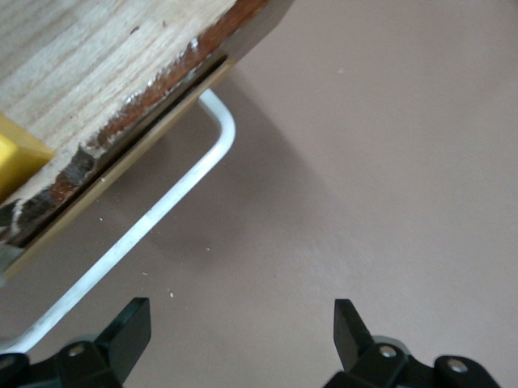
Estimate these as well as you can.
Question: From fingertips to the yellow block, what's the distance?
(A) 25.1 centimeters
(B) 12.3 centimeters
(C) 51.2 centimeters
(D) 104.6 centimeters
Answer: B

